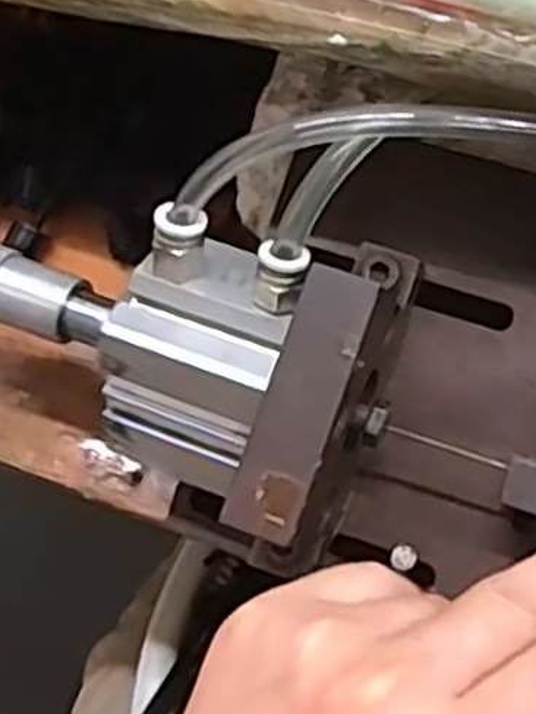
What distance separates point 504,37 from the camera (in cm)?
23.6

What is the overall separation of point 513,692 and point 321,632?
4.4 centimetres

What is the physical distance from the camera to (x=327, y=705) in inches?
8.17

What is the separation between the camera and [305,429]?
9.90 inches

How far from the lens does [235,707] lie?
0.224m

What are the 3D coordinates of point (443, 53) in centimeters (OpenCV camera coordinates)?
(4.5, -7.9, 24.2)

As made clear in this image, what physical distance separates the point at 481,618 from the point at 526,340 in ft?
0.356

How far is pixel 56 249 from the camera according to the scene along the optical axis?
15.68 inches

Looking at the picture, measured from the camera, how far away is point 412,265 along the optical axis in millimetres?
300

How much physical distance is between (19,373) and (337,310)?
6.61 inches

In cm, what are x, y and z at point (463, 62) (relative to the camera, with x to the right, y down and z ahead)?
(5.1, -7.7, 24.3)

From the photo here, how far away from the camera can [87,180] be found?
39.1 centimetres

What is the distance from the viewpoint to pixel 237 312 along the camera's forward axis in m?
0.273

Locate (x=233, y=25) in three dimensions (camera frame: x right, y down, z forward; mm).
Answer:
(-10, -91, 261)

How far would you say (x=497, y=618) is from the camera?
0.229 meters

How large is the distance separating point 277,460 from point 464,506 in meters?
0.085
